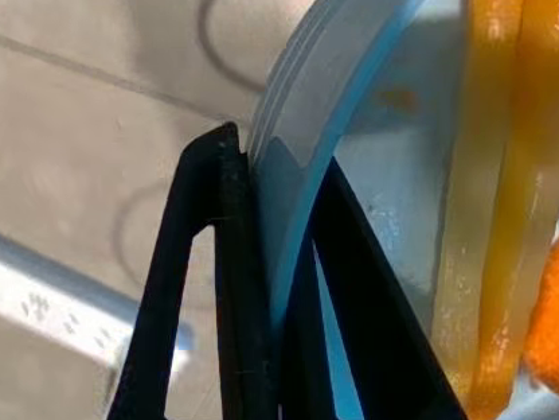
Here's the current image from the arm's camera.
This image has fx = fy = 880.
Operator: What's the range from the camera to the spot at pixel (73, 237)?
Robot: 73.8 cm
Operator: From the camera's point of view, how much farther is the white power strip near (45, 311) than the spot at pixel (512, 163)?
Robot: 61.2 cm
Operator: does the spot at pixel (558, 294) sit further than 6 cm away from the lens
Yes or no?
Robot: Yes
